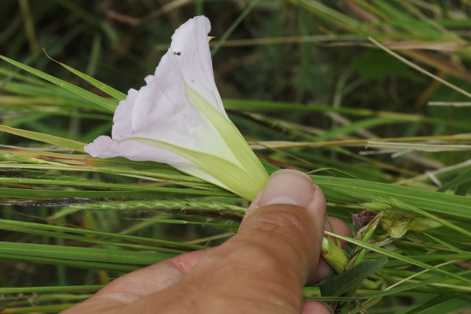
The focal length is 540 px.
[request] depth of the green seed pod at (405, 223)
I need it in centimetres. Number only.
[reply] 17.0
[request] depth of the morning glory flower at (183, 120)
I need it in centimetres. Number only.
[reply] 15.9
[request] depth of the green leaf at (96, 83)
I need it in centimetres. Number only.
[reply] 17.3
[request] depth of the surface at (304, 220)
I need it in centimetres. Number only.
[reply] 16.2
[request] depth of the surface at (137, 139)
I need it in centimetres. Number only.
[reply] 15.5
